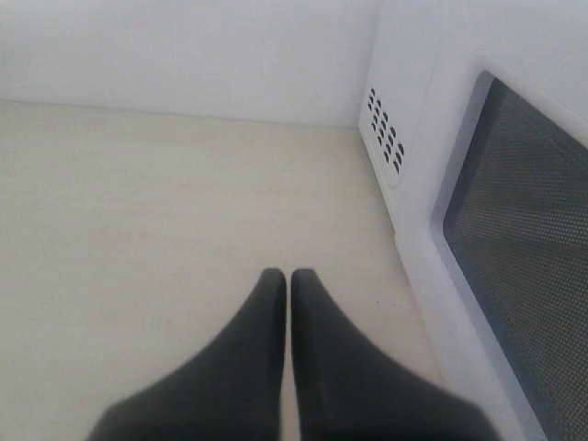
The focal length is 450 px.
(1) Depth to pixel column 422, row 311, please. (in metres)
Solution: That's 0.388m.
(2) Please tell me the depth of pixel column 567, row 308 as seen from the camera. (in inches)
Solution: Around 8.5in.
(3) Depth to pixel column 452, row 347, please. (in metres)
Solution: It's roughly 0.319m from the lens.
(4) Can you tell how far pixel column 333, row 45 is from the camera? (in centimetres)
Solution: About 62.0cm from the camera.
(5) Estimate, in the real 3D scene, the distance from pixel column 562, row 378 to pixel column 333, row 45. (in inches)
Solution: Straight line: 19.9in.
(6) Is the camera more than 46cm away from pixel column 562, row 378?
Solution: No.
